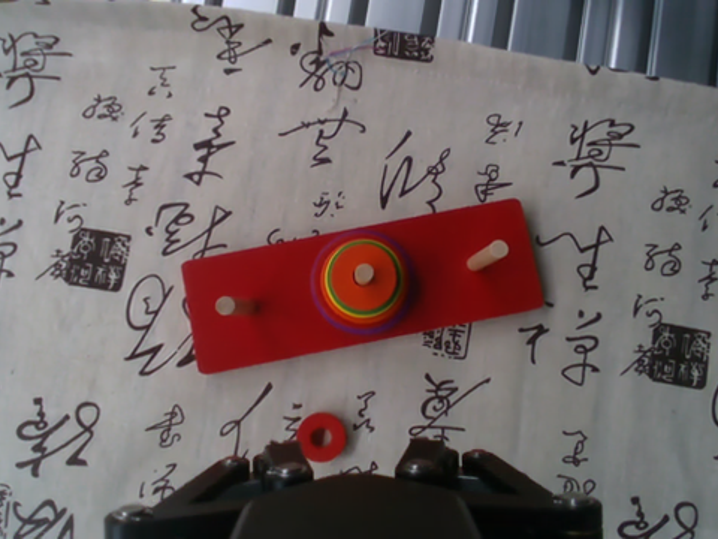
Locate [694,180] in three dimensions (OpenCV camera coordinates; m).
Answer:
(0.178, -0.047, 0.357)

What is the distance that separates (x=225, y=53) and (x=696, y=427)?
1.019 feet

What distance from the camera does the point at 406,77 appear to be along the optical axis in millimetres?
360

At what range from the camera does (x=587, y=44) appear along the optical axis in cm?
36.9

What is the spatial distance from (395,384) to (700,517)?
0.17 metres

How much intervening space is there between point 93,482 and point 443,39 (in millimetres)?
287

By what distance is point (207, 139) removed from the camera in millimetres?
362

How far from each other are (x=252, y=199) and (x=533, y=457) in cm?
19.7

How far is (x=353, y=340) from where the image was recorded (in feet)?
1.12

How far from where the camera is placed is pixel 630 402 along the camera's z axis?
1.134 feet

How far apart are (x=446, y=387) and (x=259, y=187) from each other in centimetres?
14.3

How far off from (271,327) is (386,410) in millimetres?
73

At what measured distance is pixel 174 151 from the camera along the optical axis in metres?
0.36

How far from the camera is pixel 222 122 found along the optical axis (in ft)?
1.19

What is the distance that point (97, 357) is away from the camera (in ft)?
1.15

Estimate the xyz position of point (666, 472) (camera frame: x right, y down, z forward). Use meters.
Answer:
(0.155, 0.102, 0.341)

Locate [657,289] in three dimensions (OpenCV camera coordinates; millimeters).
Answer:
(156, 11, 352)

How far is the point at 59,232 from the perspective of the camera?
0.36 metres
